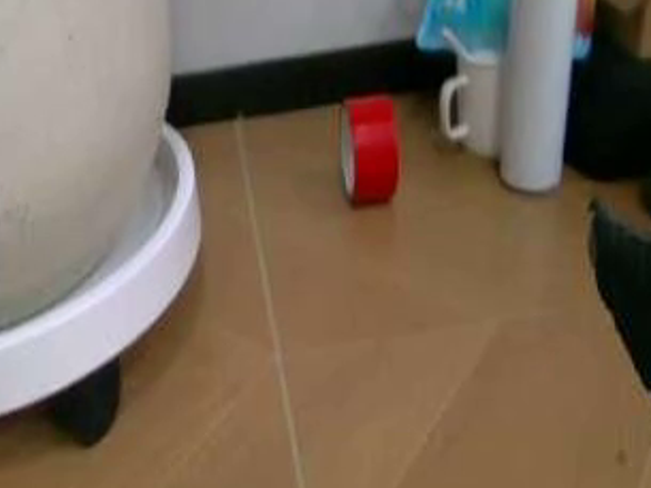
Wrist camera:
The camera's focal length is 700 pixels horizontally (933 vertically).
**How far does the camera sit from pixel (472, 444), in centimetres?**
57 centimetres or so.

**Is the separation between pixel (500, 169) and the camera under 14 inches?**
no

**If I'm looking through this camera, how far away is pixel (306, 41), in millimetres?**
I'd say 1002 millimetres.

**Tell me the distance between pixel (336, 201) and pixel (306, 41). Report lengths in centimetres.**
Around 25 centimetres.

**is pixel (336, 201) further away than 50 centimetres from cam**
yes

